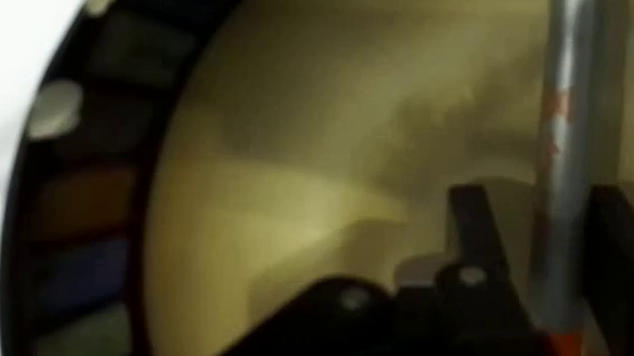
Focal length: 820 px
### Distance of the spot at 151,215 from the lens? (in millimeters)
Looks like 156 millimeters.

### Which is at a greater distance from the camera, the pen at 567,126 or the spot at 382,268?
The spot at 382,268, I'd say.

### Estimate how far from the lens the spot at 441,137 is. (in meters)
Its depth is about 0.174 meters.

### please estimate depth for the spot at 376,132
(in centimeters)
Estimated at 17.4 centimeters.

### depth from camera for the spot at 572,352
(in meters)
I'd say 0.166 meters.

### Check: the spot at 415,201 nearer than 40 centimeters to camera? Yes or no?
Yes

